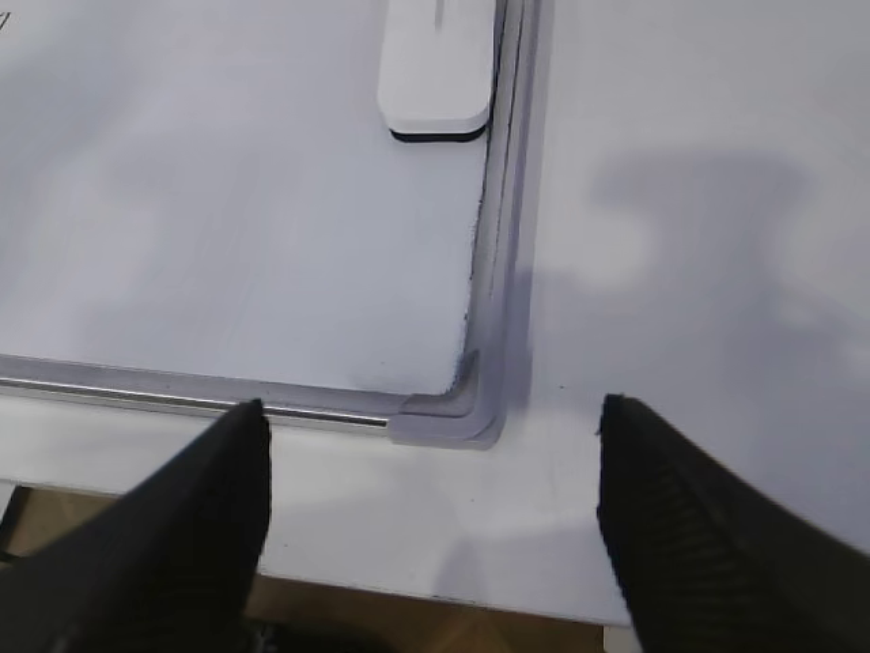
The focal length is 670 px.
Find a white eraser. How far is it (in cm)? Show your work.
Position in the image: (439, 41)
Endpoints: (379, 70), (492, 70)
Span in pixels = 492 − 379 = 113 px
Real span ≈ 6.2 cm
Distance from the camera = focal length × real span / span in pixels = 670 × 6.2 / 113 = 36.8 cm
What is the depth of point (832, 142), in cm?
36.6
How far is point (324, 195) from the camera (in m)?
0.376
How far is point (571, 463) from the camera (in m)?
0.303
